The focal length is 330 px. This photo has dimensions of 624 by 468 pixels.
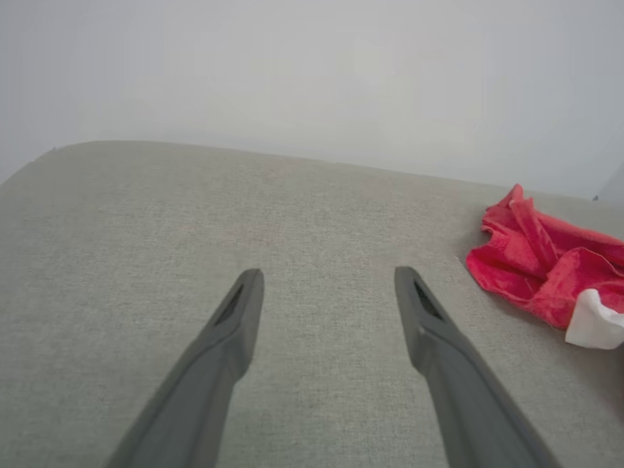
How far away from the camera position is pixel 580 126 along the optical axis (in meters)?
0.581

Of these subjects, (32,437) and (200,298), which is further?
(200,298)

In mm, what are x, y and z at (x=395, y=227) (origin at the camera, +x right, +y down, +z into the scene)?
(80, -6, 315)

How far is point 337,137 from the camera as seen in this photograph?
56.6cm

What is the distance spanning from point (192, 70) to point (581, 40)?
1.987 feet

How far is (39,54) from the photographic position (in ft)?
1.473

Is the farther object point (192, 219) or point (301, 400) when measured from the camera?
point (192, 219)

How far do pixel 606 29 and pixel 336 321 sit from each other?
628mm

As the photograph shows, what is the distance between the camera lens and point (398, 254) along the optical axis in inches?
11.36

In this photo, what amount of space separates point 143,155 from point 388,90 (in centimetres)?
36.9

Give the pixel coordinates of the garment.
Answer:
(612, 313)

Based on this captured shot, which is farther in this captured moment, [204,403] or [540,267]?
[540,267]

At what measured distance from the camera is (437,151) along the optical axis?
0.600m

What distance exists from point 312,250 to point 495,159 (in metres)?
0.516

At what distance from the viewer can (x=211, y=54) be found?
1.530ft

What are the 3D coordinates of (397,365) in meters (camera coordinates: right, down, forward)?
(0.057, 0.089, 0.221)

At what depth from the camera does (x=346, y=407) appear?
203 mm

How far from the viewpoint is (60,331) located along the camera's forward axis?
0.722 feet
